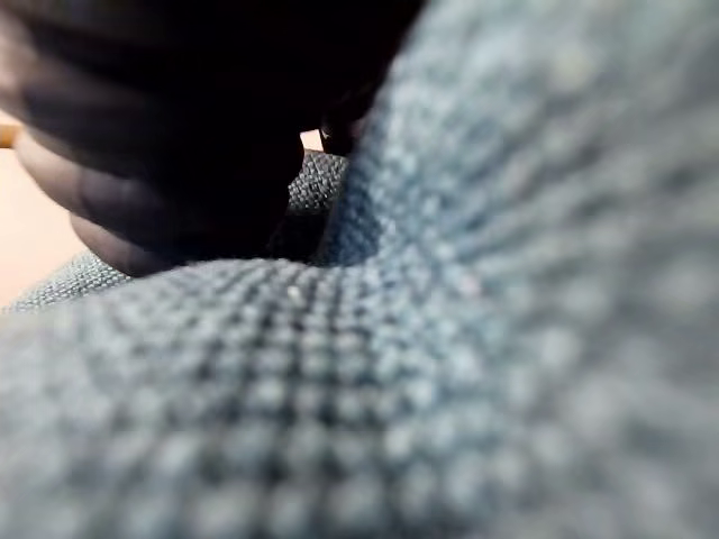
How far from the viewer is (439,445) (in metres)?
0.02

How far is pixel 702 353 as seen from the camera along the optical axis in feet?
0.06

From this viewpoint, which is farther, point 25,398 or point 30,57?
point 30,57

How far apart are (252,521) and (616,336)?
0.02 metres

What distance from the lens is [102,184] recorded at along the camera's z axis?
50 mm

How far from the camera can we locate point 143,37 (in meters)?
0.04

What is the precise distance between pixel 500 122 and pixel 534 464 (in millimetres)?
20

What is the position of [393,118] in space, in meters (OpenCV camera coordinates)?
(0.004, -0.016, 0.033)

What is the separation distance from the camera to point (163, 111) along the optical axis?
0.139ft

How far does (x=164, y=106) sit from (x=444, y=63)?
34mm

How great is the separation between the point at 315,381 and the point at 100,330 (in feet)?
0.05

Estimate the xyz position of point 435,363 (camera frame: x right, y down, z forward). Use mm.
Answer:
(6, 6, 24)

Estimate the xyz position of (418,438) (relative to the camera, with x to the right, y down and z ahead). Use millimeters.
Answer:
(4, 10, 21)

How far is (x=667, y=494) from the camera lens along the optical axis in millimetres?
14

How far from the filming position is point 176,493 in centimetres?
1.6

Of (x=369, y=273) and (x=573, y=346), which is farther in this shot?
(x=369, y=273)

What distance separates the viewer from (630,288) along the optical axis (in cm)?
1.6

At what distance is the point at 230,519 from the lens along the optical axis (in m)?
0.02

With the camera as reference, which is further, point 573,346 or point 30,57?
point 30,57

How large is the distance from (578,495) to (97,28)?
0.06 meters
